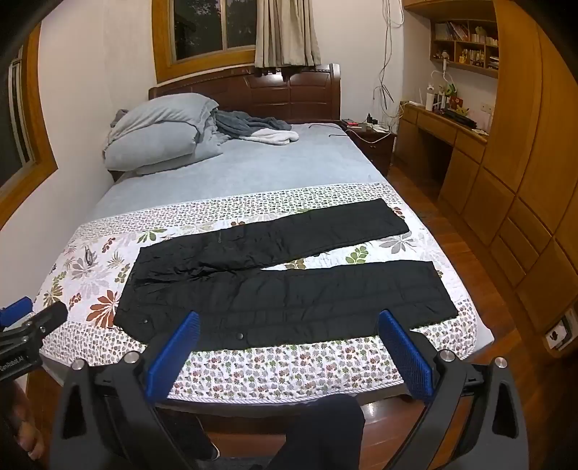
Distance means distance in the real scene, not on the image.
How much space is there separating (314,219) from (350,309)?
1.210ft

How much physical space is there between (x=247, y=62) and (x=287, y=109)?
0.63 m

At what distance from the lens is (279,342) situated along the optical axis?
1.517 feet

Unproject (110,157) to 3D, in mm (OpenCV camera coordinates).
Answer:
(-1206, -593, 1029)

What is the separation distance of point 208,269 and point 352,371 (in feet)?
1.57

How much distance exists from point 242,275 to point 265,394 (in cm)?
32.8

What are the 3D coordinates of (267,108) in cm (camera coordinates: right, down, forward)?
(-20.4, -126.7, 176.0)

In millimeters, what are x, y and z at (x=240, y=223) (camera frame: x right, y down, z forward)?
(-188, -84, 822)

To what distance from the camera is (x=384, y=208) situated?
80.1cm

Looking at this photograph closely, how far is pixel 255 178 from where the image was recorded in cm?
107.3

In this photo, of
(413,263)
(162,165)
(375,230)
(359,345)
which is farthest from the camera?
(162,165)

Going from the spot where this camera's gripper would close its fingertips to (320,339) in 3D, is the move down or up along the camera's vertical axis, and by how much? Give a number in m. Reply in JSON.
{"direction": "down", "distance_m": 0.175}

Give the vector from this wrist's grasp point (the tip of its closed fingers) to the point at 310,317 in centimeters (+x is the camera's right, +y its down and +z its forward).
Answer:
(4.8, 13.4, 37.4)

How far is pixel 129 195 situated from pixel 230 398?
1.23 metres

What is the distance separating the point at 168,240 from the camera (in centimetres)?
76.6

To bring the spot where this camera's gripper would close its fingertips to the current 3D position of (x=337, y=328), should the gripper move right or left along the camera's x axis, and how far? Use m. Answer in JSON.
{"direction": "right", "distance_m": 0.109}

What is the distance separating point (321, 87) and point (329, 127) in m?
0.45

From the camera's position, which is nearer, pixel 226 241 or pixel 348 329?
pixel 348 329

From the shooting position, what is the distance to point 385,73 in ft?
5.36

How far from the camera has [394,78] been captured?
1.66 meters

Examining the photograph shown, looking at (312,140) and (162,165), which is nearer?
(162,165)

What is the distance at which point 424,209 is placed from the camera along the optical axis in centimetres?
168.9

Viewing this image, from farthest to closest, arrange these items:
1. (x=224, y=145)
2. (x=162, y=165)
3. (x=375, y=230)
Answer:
(x=224, y=145) → (x=162, y=165) → (x=375, y=230)

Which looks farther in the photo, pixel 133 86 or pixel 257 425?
pixel 133 86

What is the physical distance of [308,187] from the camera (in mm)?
971

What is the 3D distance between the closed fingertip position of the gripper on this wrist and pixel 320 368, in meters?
0.37

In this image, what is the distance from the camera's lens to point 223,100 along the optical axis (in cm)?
166.4
